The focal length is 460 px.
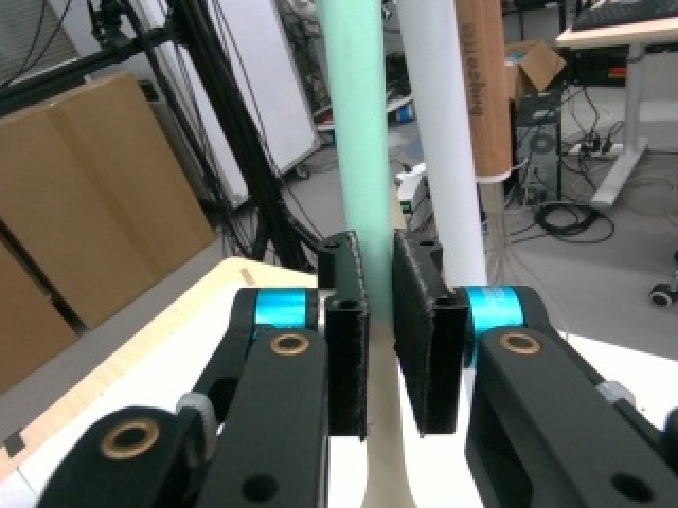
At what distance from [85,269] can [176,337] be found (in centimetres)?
148.2

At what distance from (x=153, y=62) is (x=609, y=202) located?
1520 mm

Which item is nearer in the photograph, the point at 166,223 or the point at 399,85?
the point at 166,223

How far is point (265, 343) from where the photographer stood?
0.220 feet

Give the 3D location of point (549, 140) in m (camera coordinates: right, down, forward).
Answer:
(0.744, -0.401, 1.638)

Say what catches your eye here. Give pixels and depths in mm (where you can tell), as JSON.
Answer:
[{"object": "white pole", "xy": [435, 128], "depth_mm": 176}, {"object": "green handle", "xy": [357, 117]}]

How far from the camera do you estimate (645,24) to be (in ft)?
4.001

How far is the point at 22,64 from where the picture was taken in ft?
7.242

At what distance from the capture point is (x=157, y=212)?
6.931ft

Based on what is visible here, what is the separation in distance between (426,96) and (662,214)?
5.642 feet

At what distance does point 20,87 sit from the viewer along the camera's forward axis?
1088 mm

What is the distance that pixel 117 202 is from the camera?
196.4 cm

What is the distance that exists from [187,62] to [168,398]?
1.189 meters

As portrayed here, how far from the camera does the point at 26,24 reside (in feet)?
7.171

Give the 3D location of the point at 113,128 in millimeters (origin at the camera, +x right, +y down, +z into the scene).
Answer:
(-947, -529, 1900)

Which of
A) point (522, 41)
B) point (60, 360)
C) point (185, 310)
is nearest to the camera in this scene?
point (185, 310)

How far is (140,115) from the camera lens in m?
1.980

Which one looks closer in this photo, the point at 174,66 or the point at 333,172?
the point at 174,66
